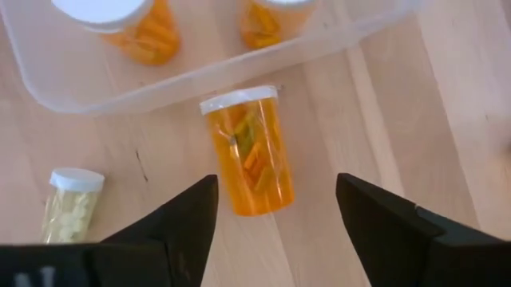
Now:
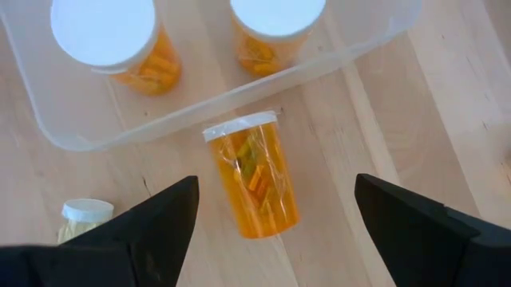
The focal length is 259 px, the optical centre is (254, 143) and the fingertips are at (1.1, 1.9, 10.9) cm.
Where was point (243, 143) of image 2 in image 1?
[241, 118]
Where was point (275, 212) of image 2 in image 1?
[270, 191]
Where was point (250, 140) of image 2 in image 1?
[248, 116]
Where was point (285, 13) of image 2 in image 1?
out of view
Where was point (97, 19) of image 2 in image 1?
out of view
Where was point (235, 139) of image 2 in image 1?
[234, 113]
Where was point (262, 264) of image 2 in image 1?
[253, 242]
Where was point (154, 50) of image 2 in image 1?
[151, 13]
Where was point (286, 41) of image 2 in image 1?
[290, 9]
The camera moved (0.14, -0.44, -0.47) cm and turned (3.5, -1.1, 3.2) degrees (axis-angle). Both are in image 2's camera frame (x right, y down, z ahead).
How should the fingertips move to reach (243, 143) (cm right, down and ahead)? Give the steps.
Match in image 1: (241, 118)
Lens distortion: small
Corrected for the turn = (241, 118) rotated by (-3.5, 1.1, -3.2) degrees = (245, 135)
Disparity in y = 135 - 143 = -8 px, too small to triangulate
Depth by eye ≈ 14.1 cm
Right of the camera = (x - centre x) * depth / focal length = (243 - 254) * 14.1 / 259 = -0.6 cm
Down from the camera = (y - centre y) * depth / focal length = (143 - 143) * 14.1 / 259 = 0.0 cm
From the fingertips = (right, down, depth) - fingertips = (-0.6, 0.0, 14.1) - (1.1, 1.9, 10.9) = (-1.7, -1.9, 3.2) cm
Between the fingers? no
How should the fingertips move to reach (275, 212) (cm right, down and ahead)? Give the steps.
Match in image 1: (270, 191)
Lens distortion: small
Corrected for the turn = (270, 191) rotated by (-3.5, 1.1, -3.2) degrees = (278, 207)
Disparity in y = 207 - 212 = -5 px, too small to triangulate
Depth by eye ≈ 14.1 cm
Right of the camera = (x - centre x) * depth / focal length = (275 - 254) * 14.1 / 259 = 1.1 cm
Down from the camera = (y - centre y) * depth / focal length = (212 - 143) * 14.1 / 259 = 3.8 cm
From the fingertips = (right, down, depth) - fingertips = (1.1, 3.8, 14.1) - (1.1, 1.9, 10.9) = (0.0, 1.9, 3.2) cm
Between the fingers? no
